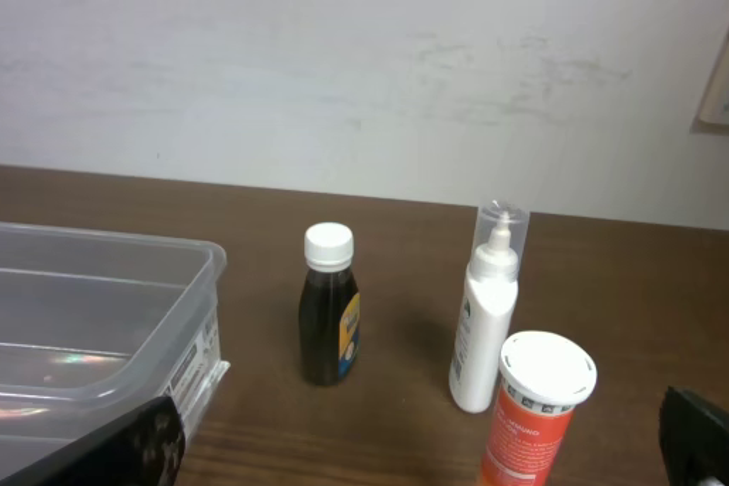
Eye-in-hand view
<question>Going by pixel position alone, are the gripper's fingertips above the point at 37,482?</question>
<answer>Yes.</answer>
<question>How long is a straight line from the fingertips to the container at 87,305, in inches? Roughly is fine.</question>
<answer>Something like 12 inches.</answer>
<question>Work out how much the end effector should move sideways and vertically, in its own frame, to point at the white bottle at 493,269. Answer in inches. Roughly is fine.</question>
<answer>Shift 2 inches right and 2 inches down.</answer>
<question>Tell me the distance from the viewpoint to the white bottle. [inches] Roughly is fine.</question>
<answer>That's 11 inches.</answer>
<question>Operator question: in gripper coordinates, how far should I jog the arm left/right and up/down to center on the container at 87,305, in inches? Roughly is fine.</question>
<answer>The gripper should go 9 inches left and 4 inches down.</answer>
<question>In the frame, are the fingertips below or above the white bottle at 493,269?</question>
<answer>The fingertips appear below the white bottle at 493,269 in the frame.</answer>
